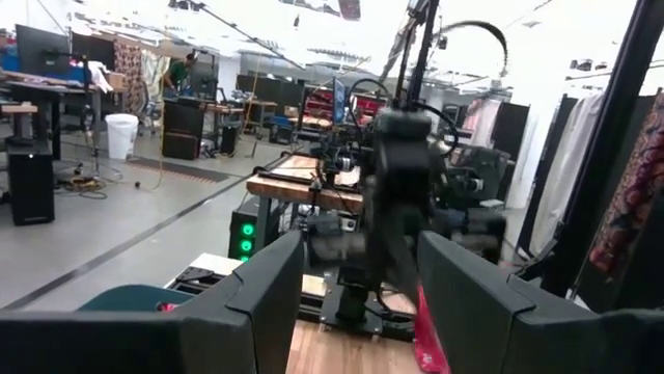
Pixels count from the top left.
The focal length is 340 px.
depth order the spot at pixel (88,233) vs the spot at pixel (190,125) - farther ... the spot at pixel (190,125)
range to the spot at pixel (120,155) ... 15 feet
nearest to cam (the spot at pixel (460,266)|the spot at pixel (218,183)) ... the spot at pixel (460,266)
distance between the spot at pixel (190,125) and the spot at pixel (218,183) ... 4 feet
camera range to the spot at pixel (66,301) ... 6 feet
